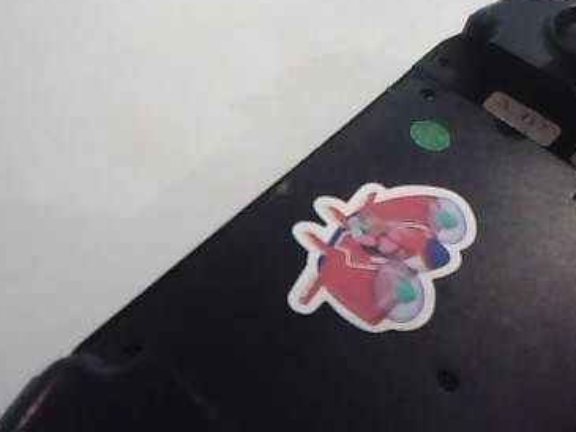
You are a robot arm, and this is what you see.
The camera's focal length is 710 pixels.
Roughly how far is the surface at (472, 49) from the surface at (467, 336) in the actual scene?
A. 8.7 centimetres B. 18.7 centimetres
A.
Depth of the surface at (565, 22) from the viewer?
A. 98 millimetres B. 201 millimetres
B.
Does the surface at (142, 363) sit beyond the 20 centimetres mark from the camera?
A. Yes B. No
B.
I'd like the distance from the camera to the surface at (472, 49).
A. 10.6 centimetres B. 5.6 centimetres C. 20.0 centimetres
C.
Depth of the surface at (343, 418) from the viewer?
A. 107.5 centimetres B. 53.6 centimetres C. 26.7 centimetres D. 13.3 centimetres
D.
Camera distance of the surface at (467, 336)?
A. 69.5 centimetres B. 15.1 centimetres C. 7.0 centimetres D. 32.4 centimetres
B.
